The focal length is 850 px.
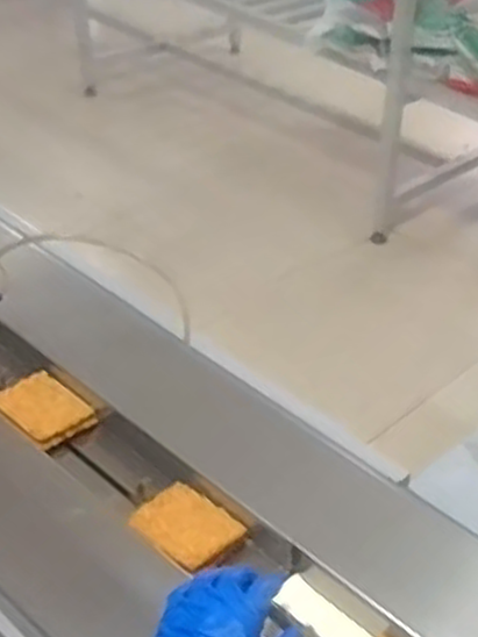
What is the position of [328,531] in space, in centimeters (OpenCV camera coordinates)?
(8.8, 21.0, 81.8)

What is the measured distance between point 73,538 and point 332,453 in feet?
0.898

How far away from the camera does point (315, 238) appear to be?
268.8 centimetres

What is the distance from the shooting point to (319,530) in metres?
0.823

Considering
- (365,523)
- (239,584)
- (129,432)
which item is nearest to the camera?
(239,584)

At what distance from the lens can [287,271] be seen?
2598 mm

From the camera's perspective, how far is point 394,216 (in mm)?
2762

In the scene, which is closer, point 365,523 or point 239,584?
point 239,584

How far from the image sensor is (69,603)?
2.832ft

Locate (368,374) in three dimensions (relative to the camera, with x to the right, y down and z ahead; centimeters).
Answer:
(34.5, 15.1, 225.0)

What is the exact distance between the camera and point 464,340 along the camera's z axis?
2238mm

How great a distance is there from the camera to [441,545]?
0.759m

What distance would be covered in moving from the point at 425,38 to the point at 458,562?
195.3 cm

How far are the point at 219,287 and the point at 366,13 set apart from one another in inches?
34.87

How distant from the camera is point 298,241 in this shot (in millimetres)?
2696

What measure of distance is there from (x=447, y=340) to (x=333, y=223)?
643 mm

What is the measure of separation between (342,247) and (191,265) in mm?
463

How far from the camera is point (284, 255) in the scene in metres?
2.651

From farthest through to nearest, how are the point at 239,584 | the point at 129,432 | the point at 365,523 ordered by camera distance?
the point at 129,432, the point at 365,523, the point at 239,584

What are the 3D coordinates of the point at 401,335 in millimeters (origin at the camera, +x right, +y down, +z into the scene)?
(449, 48, 2330)

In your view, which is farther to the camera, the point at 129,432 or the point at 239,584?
the point at 129,432

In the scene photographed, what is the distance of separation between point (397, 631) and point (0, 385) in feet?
1.687
